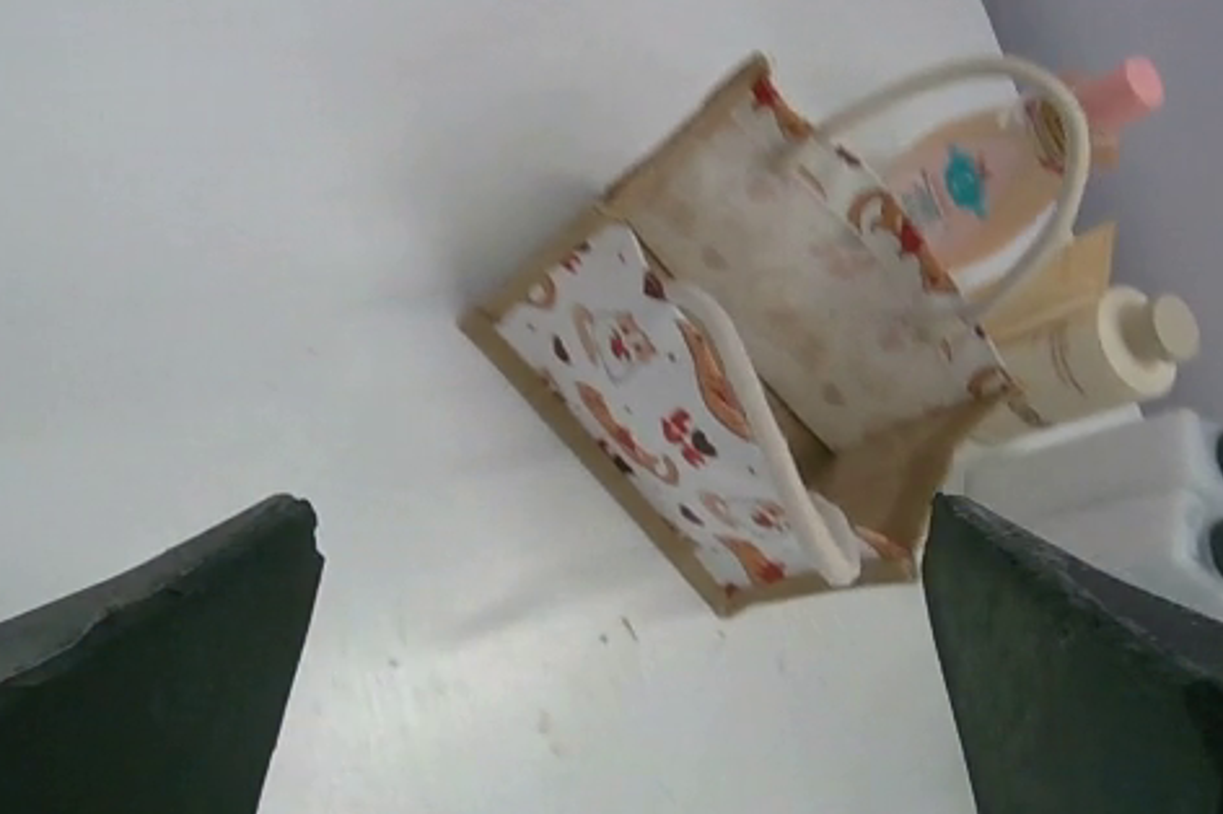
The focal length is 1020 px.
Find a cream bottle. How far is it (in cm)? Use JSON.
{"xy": [1115, 353], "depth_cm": 58.3}
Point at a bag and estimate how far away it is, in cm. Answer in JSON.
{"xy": [804, 304], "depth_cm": 57.2}
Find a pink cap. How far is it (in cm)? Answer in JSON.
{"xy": [1120, 97], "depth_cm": 54.5}
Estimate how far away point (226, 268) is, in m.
0.49
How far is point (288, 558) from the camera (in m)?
0.14
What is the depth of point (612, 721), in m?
0.52
